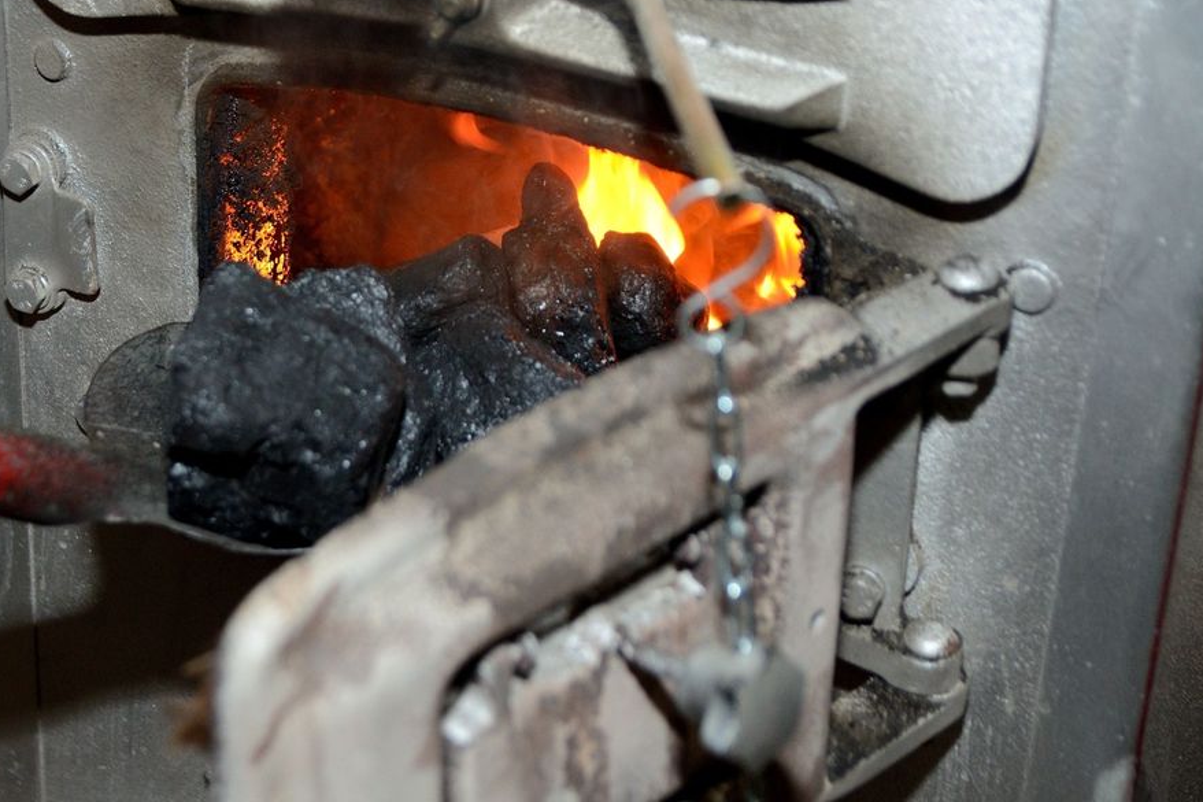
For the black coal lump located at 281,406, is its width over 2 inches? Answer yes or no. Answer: yes
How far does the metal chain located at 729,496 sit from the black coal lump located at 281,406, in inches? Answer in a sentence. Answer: The direct distance between the black coal lump located at 281,406 and the metal chain located at 729,496 works out to 7.6 inches.
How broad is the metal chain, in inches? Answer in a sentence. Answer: The real-world width of the metal chain is close to 0.3 inches.
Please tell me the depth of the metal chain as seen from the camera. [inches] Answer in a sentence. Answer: Measured from the camera, the metal chain is 34.6 inches away.
